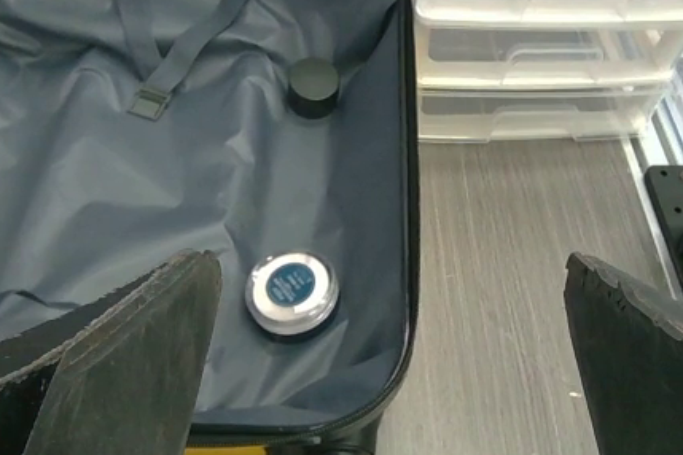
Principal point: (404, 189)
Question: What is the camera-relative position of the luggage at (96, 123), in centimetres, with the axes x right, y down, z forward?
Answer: [-25.5, -5.5, 51.4]

